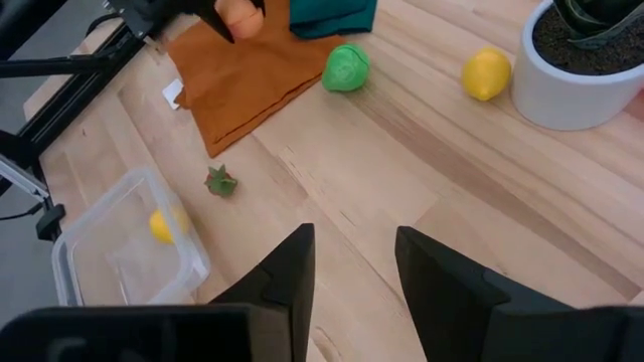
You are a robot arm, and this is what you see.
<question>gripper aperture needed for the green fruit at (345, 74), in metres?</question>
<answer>It measures about 0.048 metres.</answer>
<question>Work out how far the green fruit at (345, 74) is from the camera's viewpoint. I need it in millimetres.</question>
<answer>About 365 millimetres from the camera.</answer>
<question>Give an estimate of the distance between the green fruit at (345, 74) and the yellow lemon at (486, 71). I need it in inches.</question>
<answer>About 5.6 inches apart.</answer>
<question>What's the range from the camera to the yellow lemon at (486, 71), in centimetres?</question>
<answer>About 30.2 centimetres.</answer>
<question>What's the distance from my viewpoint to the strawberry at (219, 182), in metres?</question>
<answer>About 0.394 metres.</answer>
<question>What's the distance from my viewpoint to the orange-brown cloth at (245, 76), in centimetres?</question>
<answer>About 46.4 centimetres from the camera.</answer>
